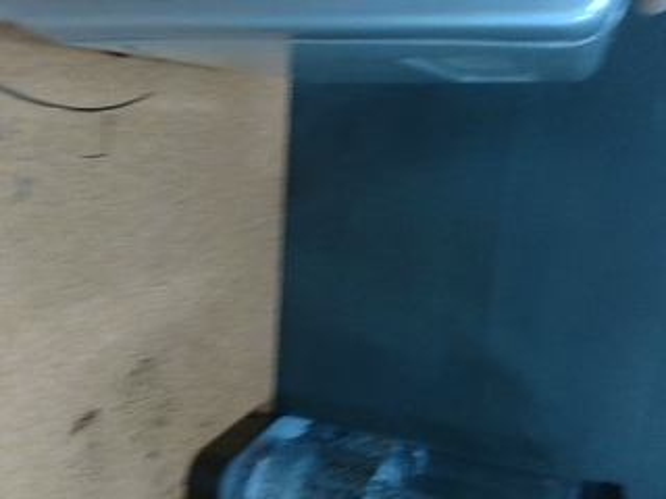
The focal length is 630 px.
> Point 267,50 or point 377,348: which one is nearer the camera?
A: point 267,50 B: point 377,348
A
> Please determine whether point 361,273 is closer to the camera than point 602,21.
A: Yes B: No
B
> Please compare point 513,258 and point 286,40 and say which is nearer to the camera.
A: point 513,258 B: point 286,40
B
> Compute the depth of point 50,389 in camera coordinates.
A: 13.1 inches B: 23.8 inches C: 43.2 inches D: 78.6 inches
A
